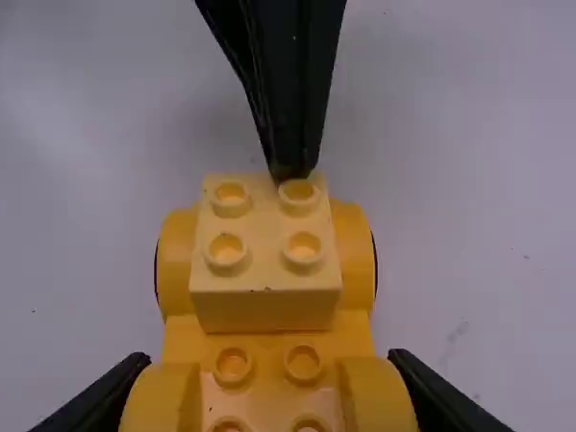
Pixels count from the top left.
Prompt: Give me the range from the camera to the pale block at pixel x=265, y=280. A rough figure will do.
Response: 8 centimeters.

Prompt: pointing at the pale block at pixel x=265, y=280: required horizontal and vertical move
A rough figure will do.
Response: Left by 0 centimeters and up by 3 centimeters.

